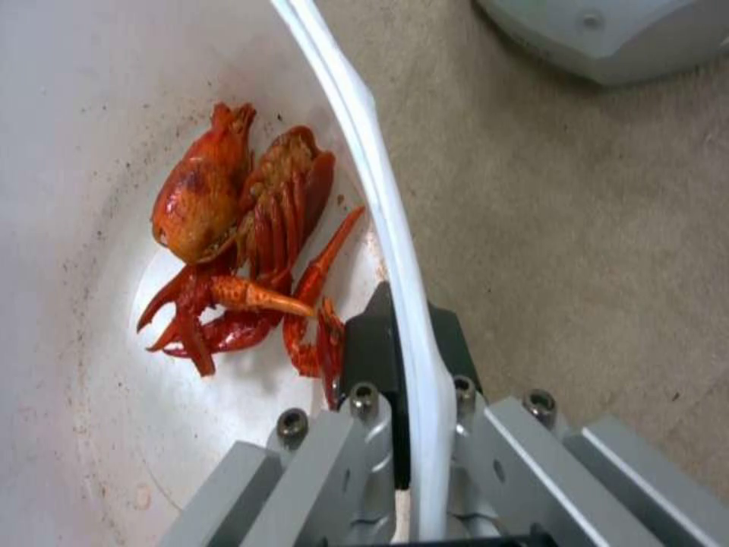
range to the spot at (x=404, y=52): 73.5 centimetres.
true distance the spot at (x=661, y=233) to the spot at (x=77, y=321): 70.7 centimetres.
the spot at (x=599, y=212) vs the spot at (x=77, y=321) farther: The spot at (x=599, y=212).
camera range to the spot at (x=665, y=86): 55.5 centimetres.
